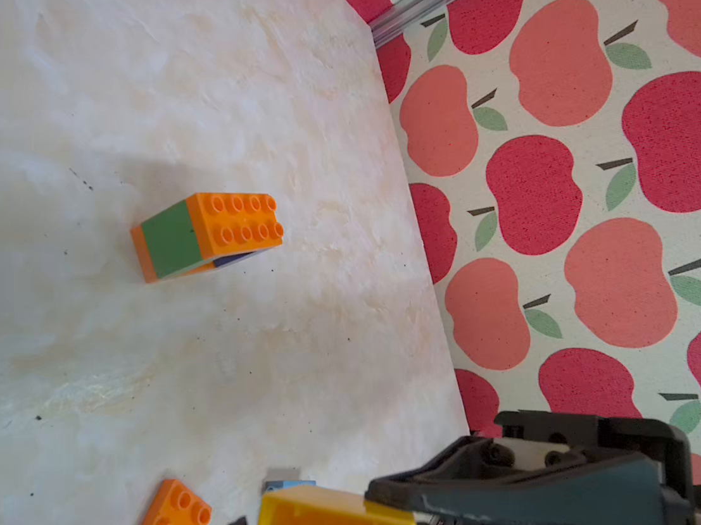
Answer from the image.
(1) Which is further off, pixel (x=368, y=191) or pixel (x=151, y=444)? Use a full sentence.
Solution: Of pixel (x=368, y=191) and pixel (x=151, y=444), the more remote from the camera is pixel (x=368, y=191).
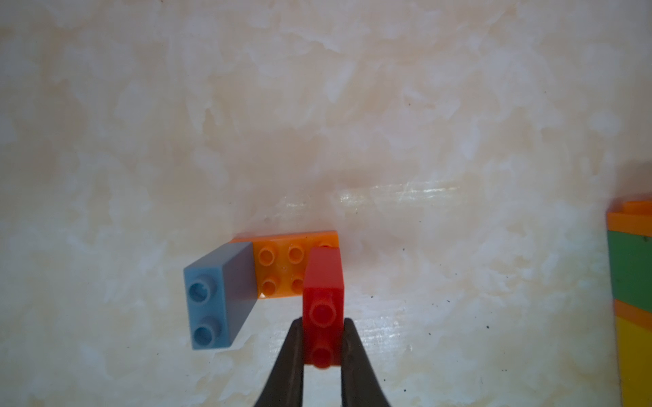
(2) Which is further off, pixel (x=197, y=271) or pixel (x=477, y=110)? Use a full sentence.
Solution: Of pixel (x=197, y=271) and pixel (x=477, y=110), the more remote from the camera is pixel (x=477, y=110).
